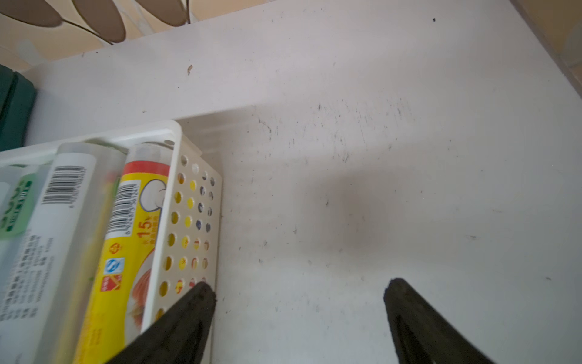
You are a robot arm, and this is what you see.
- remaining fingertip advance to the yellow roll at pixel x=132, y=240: 5.2 centimetres
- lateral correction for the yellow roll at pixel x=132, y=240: Left
